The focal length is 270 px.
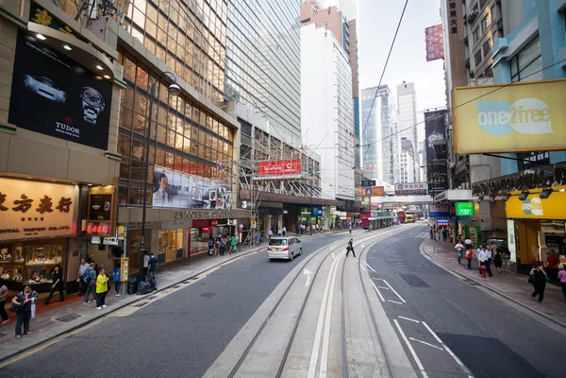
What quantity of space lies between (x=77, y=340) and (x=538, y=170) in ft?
58.8

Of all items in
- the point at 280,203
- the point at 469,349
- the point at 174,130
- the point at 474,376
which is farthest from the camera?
the point at 280,203

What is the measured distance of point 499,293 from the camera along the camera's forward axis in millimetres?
12875

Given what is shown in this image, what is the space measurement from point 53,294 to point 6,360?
5622 millimetres

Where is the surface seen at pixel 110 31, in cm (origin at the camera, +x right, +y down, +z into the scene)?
(-892, -814, 1420)

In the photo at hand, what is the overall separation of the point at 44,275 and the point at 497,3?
34995mm

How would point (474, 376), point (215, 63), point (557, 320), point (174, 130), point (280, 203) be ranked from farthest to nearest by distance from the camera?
point (280, 203) → point (215, 63) → point (174, 130) → point (557, 320) → point (474, 376)

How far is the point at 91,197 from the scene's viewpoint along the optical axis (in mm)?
12805

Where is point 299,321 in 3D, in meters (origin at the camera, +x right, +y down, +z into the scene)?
(0.55, 4.39, 9.06)

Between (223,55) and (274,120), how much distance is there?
19.4 meters

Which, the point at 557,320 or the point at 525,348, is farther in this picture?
the point at 557,320

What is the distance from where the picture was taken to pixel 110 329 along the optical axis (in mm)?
8594

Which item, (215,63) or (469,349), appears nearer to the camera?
(469,349)

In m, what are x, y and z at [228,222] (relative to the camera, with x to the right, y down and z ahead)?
(-5.60, 3.46, 28.30)

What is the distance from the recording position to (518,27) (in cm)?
1694

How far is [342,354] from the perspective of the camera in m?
6.80

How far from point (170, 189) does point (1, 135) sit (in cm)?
1151

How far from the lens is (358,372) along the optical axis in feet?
20.0

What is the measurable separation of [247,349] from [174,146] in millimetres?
17513

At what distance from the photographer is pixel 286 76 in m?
57.0

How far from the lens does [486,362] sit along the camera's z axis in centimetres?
666

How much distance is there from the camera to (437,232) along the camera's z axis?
46.4 meters

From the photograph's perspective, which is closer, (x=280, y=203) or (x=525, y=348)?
(x=525, y=348)
